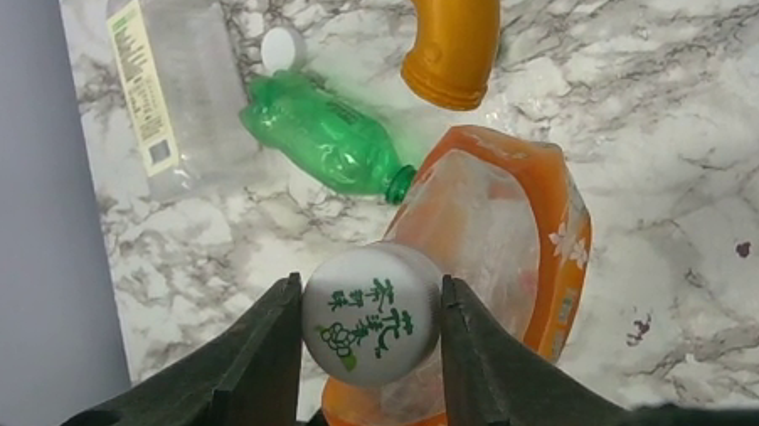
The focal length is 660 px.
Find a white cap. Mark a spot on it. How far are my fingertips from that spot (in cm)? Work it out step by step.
Where the fingertips would meet: at (376, 298), depth ≈ 14.9 cm
White cap: at (372, 308), depth ≈ 13.8 cm
Forward = object depth - fingertip depth = 13.8 - 14.9 = -1.1 cm
Right of the fingertips ≈ 0.0 cm
Down from the fingertips ≈ 0.1 cm
Total distance = √(forward² + right² + down²) = √((-1.1)² + 0.0² + 0.1²) = 1.1 cm
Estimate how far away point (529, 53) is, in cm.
43.8
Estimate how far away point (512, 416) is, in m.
0.074
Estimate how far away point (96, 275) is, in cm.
77.6
